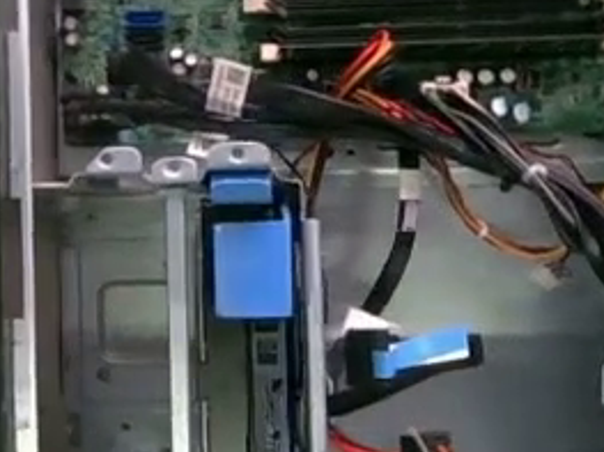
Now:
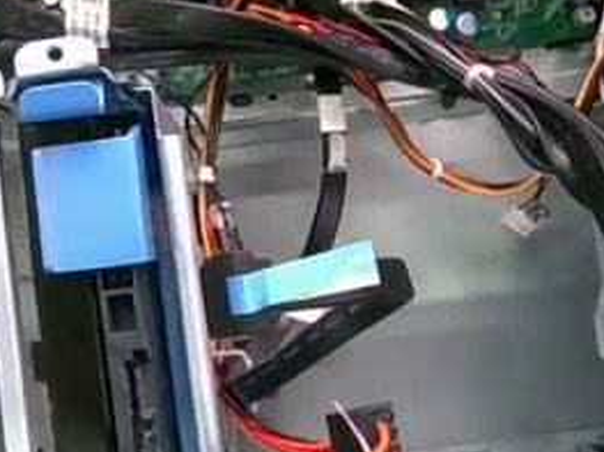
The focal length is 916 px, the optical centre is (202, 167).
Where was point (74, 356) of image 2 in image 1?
[227, 379]
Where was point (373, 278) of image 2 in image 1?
[464, 353]
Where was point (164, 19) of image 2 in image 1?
[287, 101]
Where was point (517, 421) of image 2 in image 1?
[523, 442]
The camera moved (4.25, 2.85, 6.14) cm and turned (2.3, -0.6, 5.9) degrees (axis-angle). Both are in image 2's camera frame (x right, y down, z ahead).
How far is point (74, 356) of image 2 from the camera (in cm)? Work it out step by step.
In image 1: (227, 379)
Lens distortion: small
Corrected for the turn = (227, 379) rotated by (-2.3, 0.6, -5.9) degrees = (261, 414)
Disparity in x = 261 - 74 = 187 px
Pixels from centre = 261 - 202 = 59 px
Depth = (focal length * move right - pixels from centre * move ahead) / disparity = (916 * 4.25 - 59 * 6.14) / 187 = (3893 - 362.26) / 187 = 3530.74 / 187 = 18.9 cm
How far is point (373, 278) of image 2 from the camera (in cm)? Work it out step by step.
In image 1: (464, 353)
Lens distortion: small
Corrected for the turn = (464, 353) rotated by (-2.3, 0.6, -5.9) degrees = (497, 363)
Disparity in x = 497 - 373 = 124 px
Pixels from centre = 497 - 202 = 295 px
Depth = (focal length * move right - pixels from centre * move ahead) / disparity = (916 * 4.25 - 295 * 6.14) / 124 = (3893 - 1811.3) / 124 = 2081.7 / 124 = 16.8 cm
